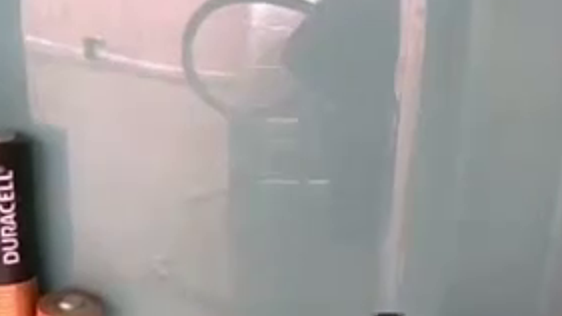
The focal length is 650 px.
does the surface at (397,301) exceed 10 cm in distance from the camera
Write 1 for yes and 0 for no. 1
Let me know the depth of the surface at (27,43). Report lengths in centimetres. 14.9 cm.
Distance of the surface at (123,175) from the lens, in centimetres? 14.9 cm.
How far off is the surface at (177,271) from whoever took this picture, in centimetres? 15.0 cm.
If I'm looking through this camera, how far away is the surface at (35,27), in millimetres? 147 mm.
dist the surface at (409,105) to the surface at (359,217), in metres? 0.026 m.
